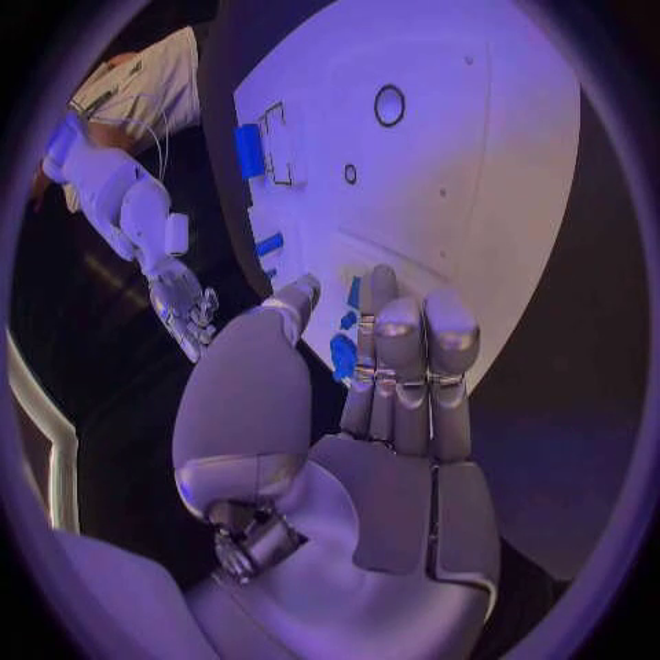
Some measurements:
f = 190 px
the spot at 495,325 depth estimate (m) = 0.095
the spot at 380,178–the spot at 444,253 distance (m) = 0.060
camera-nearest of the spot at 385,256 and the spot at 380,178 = spot at 380,178
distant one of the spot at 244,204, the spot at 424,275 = spot at 244,204
